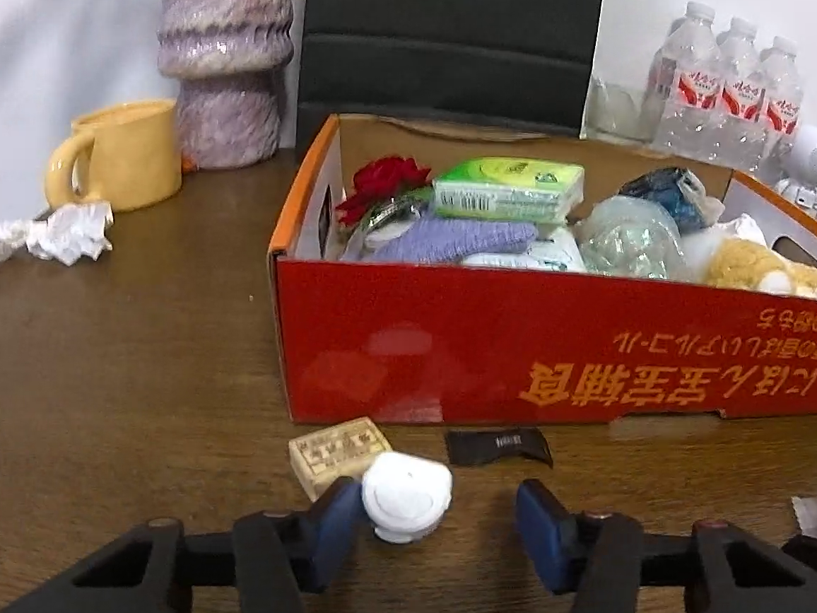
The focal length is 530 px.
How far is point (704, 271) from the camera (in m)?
0.264
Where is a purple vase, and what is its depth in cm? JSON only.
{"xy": [225, 37], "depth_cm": 36.5}
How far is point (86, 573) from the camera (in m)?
0.070
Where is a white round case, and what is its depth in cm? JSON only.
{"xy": [407, 496], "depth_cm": 15.0}
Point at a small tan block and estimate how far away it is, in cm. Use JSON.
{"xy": [338, 454], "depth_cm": 17.3}
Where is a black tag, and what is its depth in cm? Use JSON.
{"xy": [499, 447], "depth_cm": 19.2}
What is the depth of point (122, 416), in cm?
19.0
